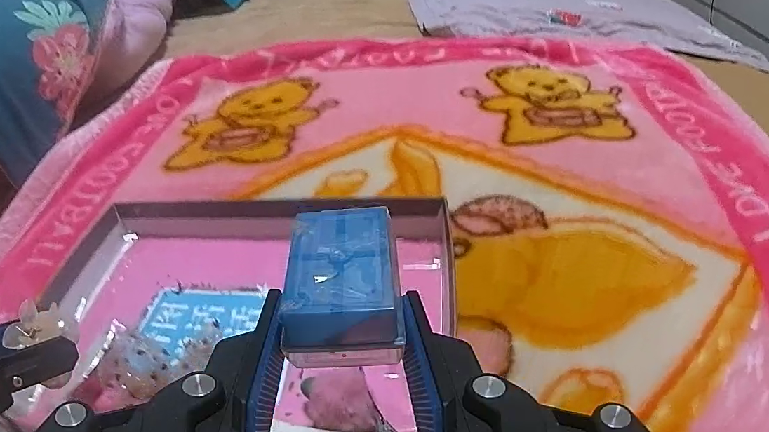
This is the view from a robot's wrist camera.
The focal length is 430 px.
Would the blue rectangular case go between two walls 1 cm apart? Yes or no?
No

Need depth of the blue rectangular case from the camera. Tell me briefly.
Estimated at 10.5 cm.

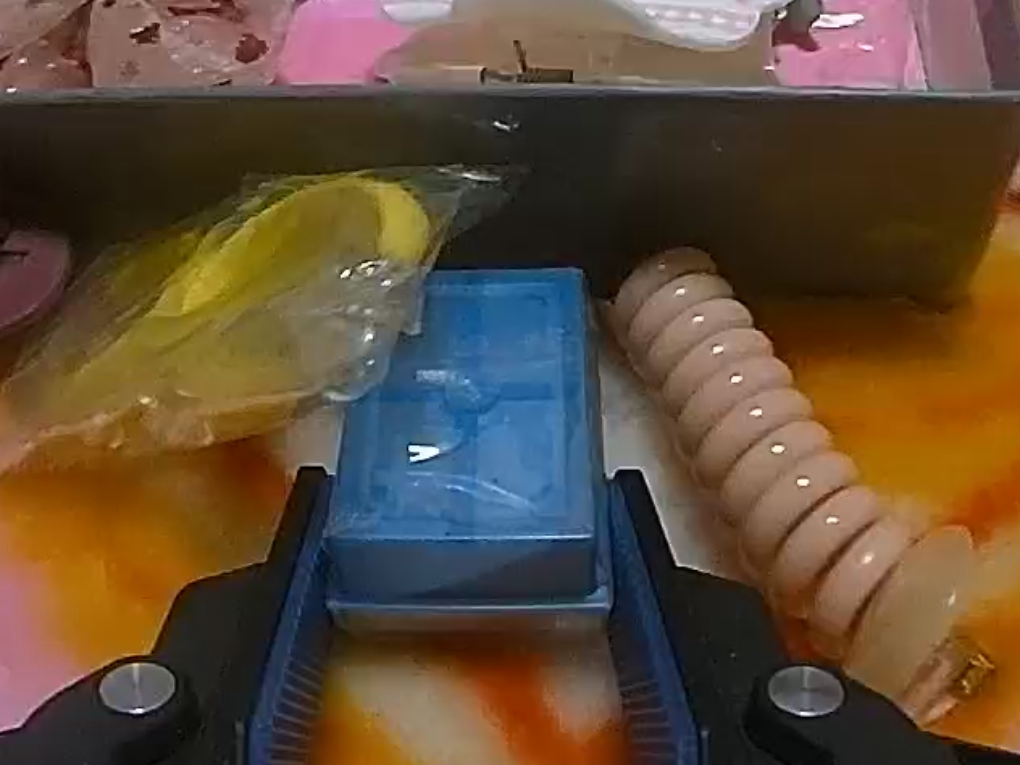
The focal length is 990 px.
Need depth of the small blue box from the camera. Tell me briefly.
Estimated at 11.2 cm.

